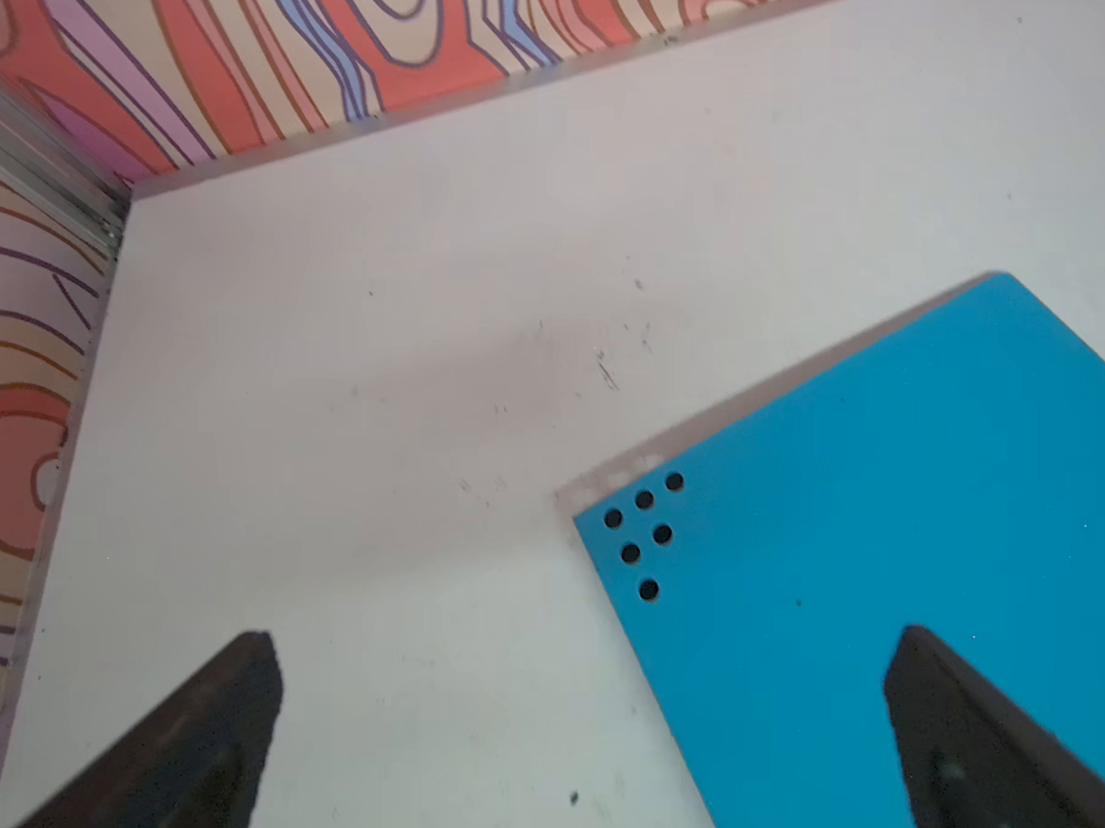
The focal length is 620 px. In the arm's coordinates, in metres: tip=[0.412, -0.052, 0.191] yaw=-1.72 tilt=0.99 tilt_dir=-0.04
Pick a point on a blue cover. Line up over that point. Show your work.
Blue cover: at (967, 490)
Where the gripper would land: (645, 690)
Gap right in the image ≈ 0.137 m
Gap up in the image ≈ 0.065 m
Image right, in the arm's axes = (cos(yaw), sin(yaw)) = (cos(-1.72), sin(-1.72)) = (-0.149, -0.989)
Image up, in the arm's axes = (-sin(yaw), cos(yaw)) = (0.989, -0.149)
Move = gap right × image right + gap up × image up = 0.137 × (-0.149, -0.989) + 0.065 × (0.989, -0.149) = (0.044, -0.145) m
Target = tip + move = (0.412, -0.052) + (0.044, -0.145) = (0.456, -0.197) m
Distance to move = √(0.044² + (-0.145)²) = 0.152 m
Already lined up (within 0.02 m)? 0.152 ≥ 0.02, so no
